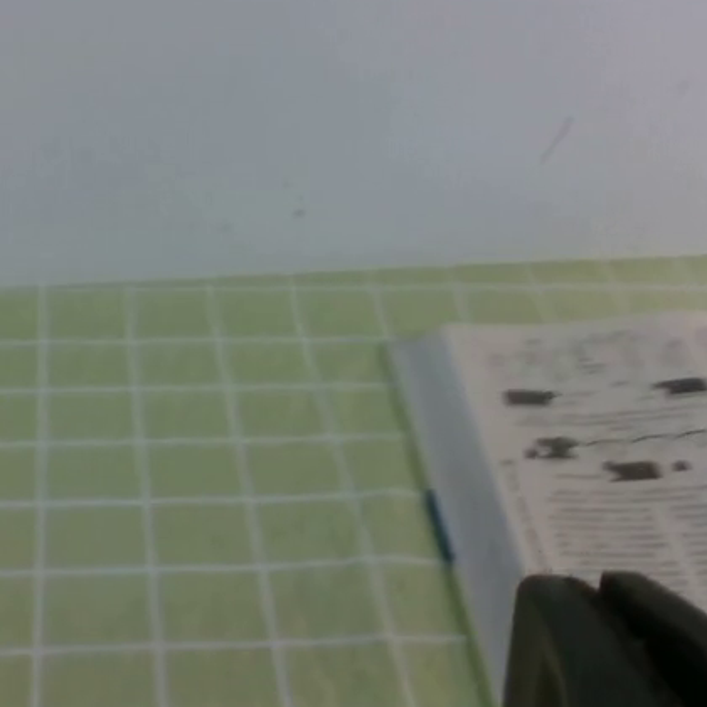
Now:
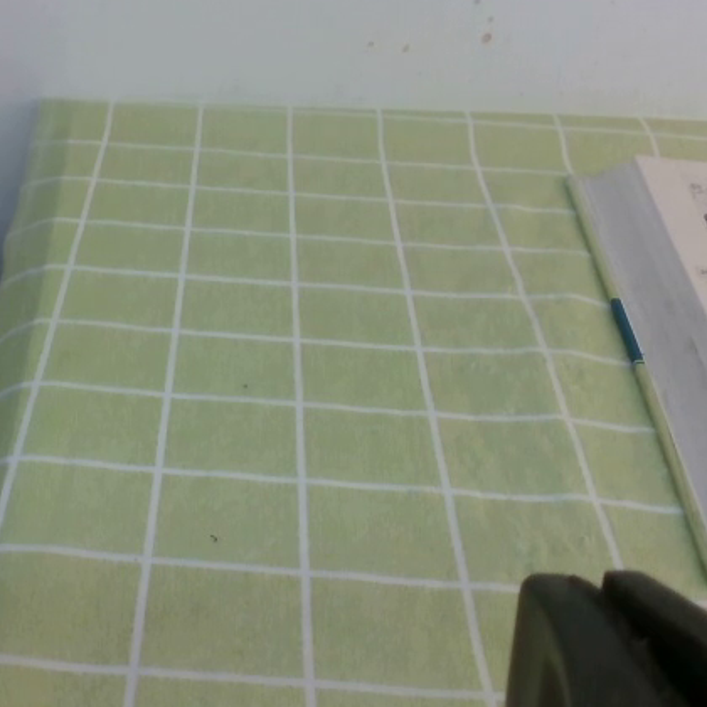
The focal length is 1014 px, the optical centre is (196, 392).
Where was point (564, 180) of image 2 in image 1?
[381, 347]
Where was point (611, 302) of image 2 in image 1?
[426, 493]
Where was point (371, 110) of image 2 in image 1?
[206, 276]
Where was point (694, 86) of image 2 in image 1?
[494, 235]
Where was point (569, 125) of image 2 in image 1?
[386, 280]
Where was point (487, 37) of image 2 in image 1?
[305, 210]
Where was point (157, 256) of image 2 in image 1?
[11, 480]
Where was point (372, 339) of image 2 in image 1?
[215, 560]
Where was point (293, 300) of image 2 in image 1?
[142, 520]
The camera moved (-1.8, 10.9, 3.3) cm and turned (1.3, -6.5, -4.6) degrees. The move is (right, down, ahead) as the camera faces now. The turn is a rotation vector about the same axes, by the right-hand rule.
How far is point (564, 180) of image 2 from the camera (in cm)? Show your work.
Match in image 1: (381, 347)
Lens distortion: small
With the camera's turn undone = (381, 347) rotated by (-1.3, 6.5, 4.6) degrees = (505, 389)
Shift in y = 389 − 180 = 209 px
Pixels from centre = 389 − 392 = -3 px
Depth = (focal length × move down − pixels from centre × move ahead) / shift = (1014 × 10.9 − (-3) × 3.3) / 209 = (11052.6 − (-9.9)) / 209 = 11062.5 / 209 = 52.9 cm
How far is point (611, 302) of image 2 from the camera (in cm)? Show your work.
Match in image 1: (426, 493)
Lens distortion: small
With the camera's turn undone = (426, 493) rotated by (-1.3, 6.5, 4.6) degrees = (541, 544)
Shift in y = 544 − 302 = 242 px
Pixels from centre = 544 − 392 = 152 px
Depth = (focal length × move down − pixels from centre × move ahead) / shift = (1014 × 10.9 − 152 × 3.3) / 242 = (11052.6 − 501.6) / 242 = 10551 / 242 = 43.6 cm
